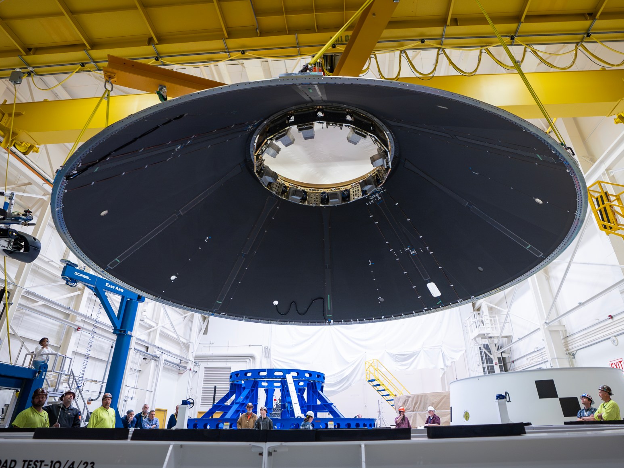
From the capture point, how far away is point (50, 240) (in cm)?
1518

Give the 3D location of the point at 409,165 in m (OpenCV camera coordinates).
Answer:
(0.62, -0.43, 2.59)

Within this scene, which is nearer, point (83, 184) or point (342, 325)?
point (83, 184)

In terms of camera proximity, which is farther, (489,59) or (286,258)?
(489,59)

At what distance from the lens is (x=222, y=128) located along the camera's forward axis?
233 centimetres

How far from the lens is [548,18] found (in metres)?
6.81

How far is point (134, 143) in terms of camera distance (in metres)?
2.02

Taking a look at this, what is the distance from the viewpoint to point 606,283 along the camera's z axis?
13509mm

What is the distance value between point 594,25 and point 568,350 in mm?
13403

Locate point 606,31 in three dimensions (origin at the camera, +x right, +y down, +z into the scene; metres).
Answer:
(5.07, -3.49, 6.90)

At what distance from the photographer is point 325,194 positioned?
9.39 ft

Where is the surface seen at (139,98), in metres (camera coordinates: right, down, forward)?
(-3.67, -2.88, 8.97)

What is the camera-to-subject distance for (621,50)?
1134cm

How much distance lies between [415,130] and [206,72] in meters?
12.8

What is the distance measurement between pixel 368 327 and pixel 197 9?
18562mm

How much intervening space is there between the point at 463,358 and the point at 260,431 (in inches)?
828

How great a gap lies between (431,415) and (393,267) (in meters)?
10.6

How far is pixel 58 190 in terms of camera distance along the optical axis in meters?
1.96

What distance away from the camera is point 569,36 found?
6.94 meters

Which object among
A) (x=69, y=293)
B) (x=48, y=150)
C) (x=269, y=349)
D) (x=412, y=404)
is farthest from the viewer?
(x=269, y=349)

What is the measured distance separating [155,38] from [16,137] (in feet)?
15.3

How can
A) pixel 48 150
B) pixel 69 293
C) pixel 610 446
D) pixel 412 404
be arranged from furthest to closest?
pixel 412 404 > pixel 69 293 > pixel 48 150 > pixel 610 446

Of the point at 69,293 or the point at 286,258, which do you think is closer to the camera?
the point at 286,258
